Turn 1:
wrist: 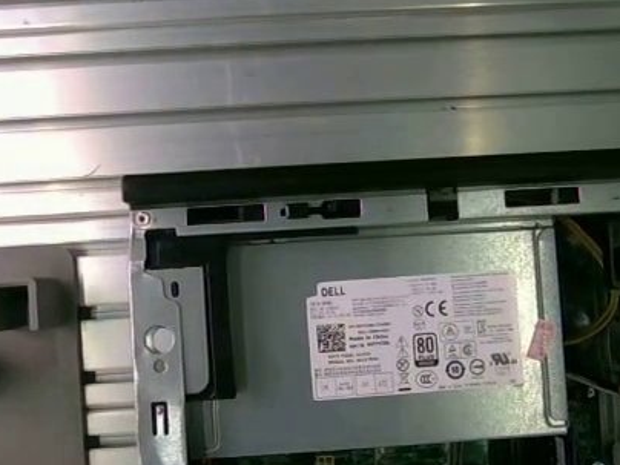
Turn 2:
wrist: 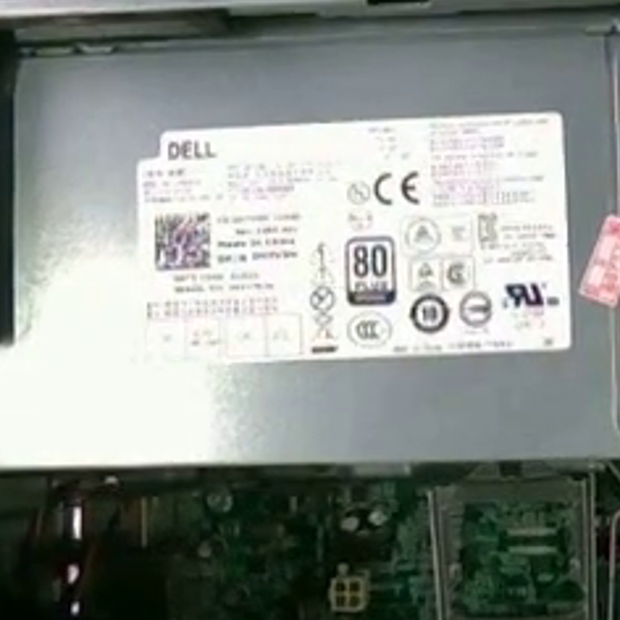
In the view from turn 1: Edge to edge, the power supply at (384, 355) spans 7.8 cm.
